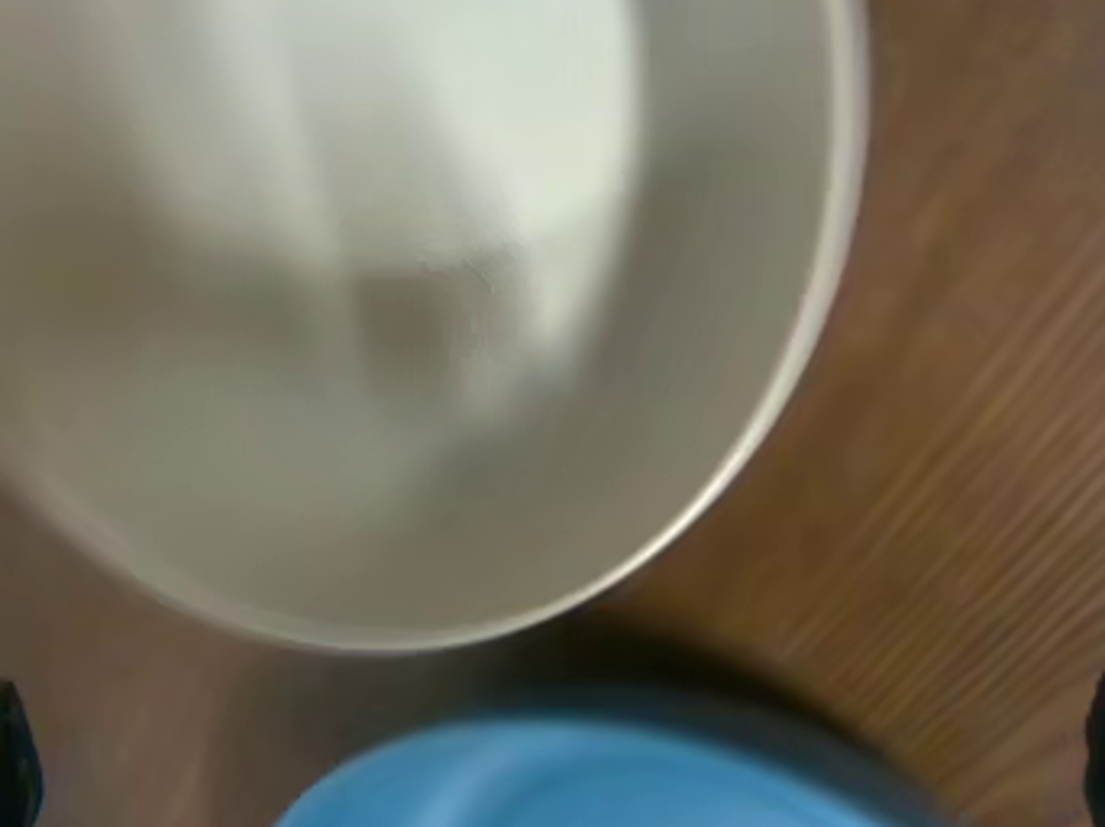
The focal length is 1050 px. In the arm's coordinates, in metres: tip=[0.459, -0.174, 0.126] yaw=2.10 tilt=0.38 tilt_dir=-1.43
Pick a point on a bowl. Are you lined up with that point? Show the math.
Bowl: at (340, 72)
Going straight down, the gripper lands at: (719, 434)
Error right in the image ~ -0.095 m
Error up in the image ~ 0.054 m
Image right, in the arm's axes = (cos(yaw), sin(yaw)) = (cos(2.10), sin(2.10)) = (-0.505, 0.863)
Image up, in the arm's axes = (-sin(yaw), cos(yaw)) = (-0.863, -0.505)
Move = error right * image right + error up * image up = -0.095 * (-0.505, 0.863) + 0.054 * (-0.863, -0.505) = (0.001, -0.109) m
Goal = tip + move = (0.459, -0.174) + (0.001, -0.109) = (0.460, -0.283) m
Length of the move = sqrt(0.001**2 + (-0.109)**2) = 0.109 m
Lined up (within 0.02 m)? 0.109 >= 0.02, so no
